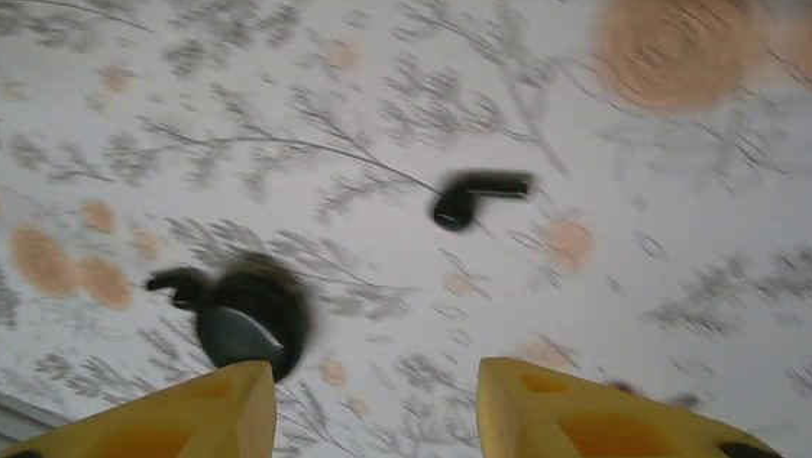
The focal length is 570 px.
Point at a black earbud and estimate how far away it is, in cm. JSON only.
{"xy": [456, 202], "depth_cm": 18.1}
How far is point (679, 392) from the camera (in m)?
0.185
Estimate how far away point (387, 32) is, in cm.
17.4
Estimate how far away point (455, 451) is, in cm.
23.1
